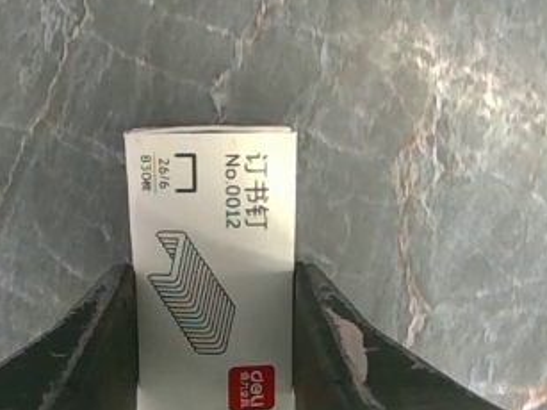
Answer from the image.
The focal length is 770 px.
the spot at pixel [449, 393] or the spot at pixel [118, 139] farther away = spot at pixel [118, 139]
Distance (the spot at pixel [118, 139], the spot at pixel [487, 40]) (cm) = 7.4
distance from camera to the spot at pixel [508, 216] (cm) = 15.3
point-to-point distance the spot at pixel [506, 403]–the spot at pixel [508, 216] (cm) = 3.7
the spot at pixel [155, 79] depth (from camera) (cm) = 15.0
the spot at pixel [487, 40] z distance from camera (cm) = 14.9
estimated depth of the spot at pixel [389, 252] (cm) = 15.4
